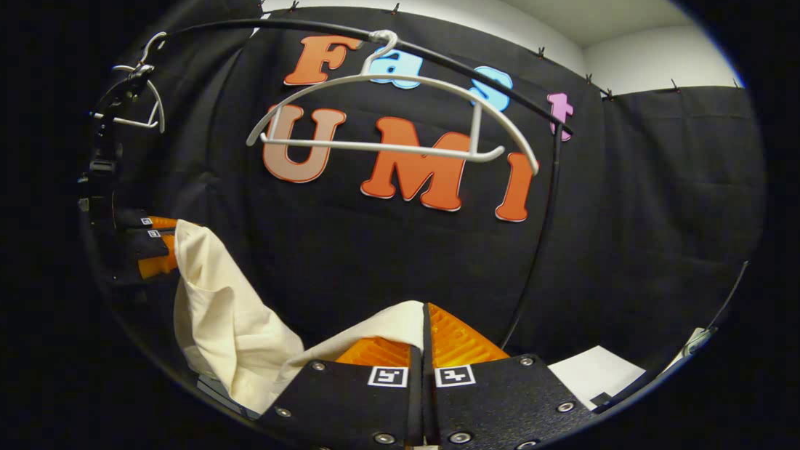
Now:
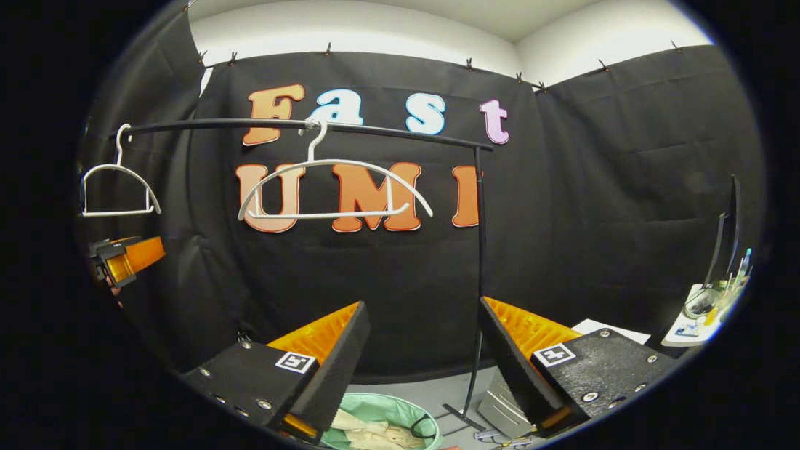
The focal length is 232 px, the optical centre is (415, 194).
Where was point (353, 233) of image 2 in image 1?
[383, 200]
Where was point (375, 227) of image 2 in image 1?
[409, 198]
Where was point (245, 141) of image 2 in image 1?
[287, 80]
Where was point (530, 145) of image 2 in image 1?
[589, 150]
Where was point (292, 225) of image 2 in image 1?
[316, 176]
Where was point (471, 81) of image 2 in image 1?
[541, 70]
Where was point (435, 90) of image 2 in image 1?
[504, 68]
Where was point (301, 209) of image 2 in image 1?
[331, 160]
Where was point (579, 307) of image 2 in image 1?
[594, 333]
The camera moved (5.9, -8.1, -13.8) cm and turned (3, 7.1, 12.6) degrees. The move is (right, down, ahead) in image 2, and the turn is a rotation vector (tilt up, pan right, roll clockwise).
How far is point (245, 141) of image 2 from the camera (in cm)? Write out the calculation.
Match in image 1: (287, 80)
Lens distortion: too large to triangulate
Depth: about 80.5 cm
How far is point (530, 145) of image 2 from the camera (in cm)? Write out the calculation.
Match in image 1: (589, 150)
Lens distortion: too large to triangulate
Depth: about 132.2 cm
